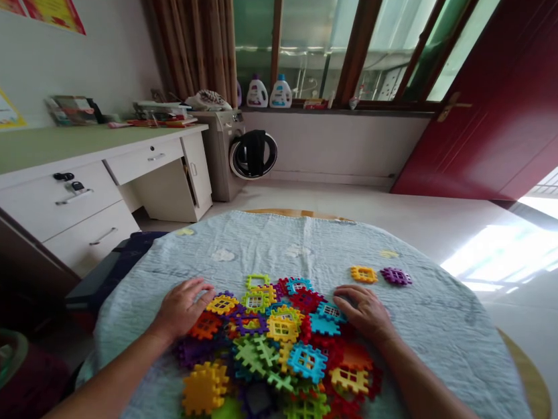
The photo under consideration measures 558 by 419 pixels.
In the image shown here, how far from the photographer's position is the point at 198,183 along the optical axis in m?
1.278

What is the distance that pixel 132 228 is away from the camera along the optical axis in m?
0.794

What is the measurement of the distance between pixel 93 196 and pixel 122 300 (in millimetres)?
432

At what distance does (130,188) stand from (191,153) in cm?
50.3

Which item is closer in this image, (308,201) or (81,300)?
(81,300)

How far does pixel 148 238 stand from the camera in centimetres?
59.6

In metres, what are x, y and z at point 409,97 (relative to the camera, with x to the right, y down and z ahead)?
(1.073, -1.230, 1.876)

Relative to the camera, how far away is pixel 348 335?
35.8 cm

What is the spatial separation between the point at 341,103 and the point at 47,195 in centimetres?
215.2

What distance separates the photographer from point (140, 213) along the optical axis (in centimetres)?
148.0

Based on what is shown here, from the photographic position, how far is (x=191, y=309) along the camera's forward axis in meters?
0.327

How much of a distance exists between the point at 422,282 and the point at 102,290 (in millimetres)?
758

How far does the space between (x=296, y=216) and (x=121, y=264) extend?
56.6cm

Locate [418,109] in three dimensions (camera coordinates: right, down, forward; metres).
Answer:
(1.098, -1.054, 1.795)

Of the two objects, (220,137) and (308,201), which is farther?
(308,201)

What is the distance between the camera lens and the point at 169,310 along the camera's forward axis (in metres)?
0.319

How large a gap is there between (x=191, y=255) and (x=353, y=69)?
2.183 m

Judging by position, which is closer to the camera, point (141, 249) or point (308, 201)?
point (141, 249)

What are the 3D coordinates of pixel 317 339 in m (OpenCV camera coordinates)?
(0.064, 0.286, 0.335)

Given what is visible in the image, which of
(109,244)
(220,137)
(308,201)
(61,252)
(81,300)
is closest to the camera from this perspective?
(81,300)

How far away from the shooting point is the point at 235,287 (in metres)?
0.448

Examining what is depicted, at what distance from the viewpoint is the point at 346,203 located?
6.388 feet

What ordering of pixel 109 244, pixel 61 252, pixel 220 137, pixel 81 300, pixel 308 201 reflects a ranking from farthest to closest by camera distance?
pixel 308 201
pixel 220 137
pixel 109 244
pixel 61 252
pixel 81 300
